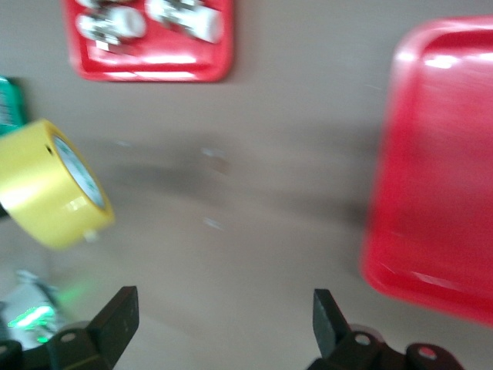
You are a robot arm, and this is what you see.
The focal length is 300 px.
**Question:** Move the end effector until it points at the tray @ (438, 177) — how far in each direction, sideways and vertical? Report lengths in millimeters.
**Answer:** 243 millimeters to the right and 47 millimeters up.

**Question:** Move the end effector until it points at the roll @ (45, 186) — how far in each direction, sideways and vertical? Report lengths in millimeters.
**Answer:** 169 millimeters to the left and 48 millimeters up.

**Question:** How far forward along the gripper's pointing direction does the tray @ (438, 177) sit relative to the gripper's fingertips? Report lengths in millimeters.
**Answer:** 199 millimeters.

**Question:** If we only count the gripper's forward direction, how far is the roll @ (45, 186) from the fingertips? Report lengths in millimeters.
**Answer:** 108 millimeters.

